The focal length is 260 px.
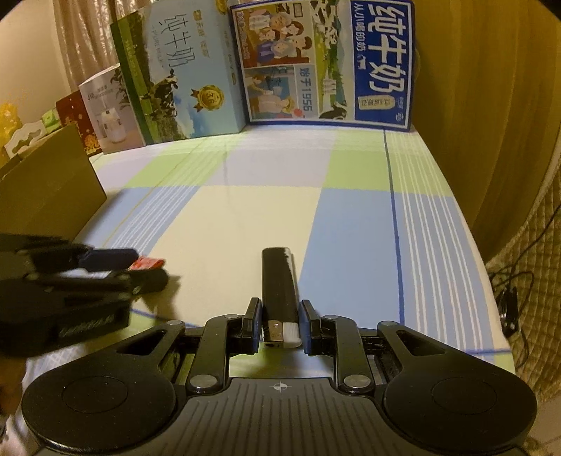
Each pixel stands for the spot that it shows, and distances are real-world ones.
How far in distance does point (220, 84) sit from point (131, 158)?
217mm

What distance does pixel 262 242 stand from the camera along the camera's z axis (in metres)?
0.225

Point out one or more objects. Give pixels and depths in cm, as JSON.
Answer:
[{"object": "milk cartons", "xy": [326, 63], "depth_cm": 32.8}, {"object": "black lighter", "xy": [279, 281], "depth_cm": 16.6}]

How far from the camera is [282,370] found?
14.5 centimetres

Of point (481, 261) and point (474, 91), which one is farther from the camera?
point (474, 91)

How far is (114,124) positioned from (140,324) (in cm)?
45.2

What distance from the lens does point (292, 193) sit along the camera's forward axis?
27.3cm

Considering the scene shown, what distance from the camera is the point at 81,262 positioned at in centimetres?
15.3

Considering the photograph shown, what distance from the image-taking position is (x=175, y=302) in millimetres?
190

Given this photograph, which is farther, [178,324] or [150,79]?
[150,79]

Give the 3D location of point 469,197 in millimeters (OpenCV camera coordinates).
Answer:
(472, -113, 526)

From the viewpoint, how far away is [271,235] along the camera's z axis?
0.231 meters

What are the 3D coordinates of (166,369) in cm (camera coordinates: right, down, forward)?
(-3.3, 3.7, 6.4)

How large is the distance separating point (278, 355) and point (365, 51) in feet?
1.312

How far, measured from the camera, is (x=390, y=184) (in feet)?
0.879

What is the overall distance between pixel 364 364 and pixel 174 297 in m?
0.168

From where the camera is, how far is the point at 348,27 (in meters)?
0.276

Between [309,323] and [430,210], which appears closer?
[309,323]
